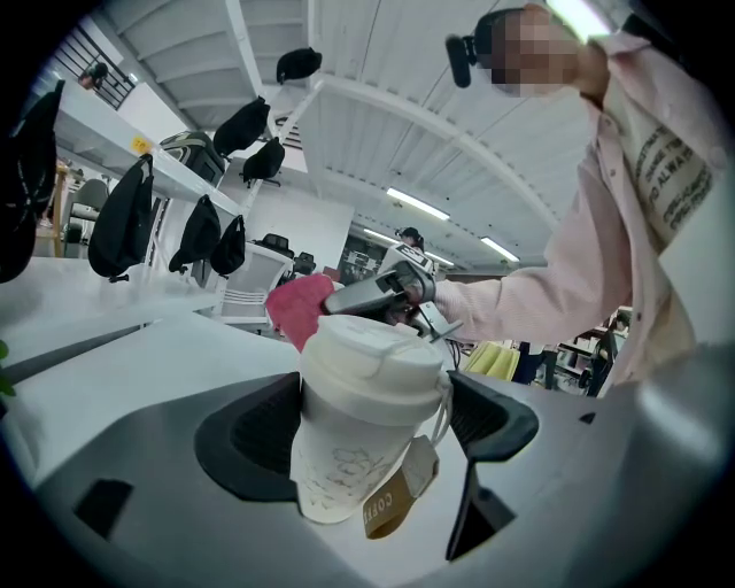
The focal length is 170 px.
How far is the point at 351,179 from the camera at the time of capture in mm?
3280

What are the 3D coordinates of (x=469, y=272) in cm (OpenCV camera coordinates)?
(310.0, -57.1, 509.9)

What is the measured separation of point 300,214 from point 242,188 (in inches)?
69.18

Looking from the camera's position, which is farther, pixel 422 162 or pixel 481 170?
pixel 422 162

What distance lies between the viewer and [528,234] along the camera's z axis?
278.2 cm

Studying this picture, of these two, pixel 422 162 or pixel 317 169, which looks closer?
pixel 422 162

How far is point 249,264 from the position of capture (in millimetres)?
861

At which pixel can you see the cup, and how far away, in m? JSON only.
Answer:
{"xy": [362, 419], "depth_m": 0.074}

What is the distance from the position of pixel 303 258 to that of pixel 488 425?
13.222ft

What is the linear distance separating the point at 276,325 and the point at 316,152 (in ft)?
11.280

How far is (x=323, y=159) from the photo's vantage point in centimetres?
281.7

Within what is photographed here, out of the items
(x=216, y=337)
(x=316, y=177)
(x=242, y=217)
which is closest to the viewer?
(x=216, y=337)

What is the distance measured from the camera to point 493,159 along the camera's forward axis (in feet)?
5.094

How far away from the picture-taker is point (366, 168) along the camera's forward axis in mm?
2851

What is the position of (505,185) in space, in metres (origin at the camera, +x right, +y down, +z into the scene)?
(1.986, -1.562, 1.957)

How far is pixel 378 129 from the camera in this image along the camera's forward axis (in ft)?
6.075

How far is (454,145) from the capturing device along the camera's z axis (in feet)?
5.009

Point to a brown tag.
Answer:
(396, 498)

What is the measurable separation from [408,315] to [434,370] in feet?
0.463
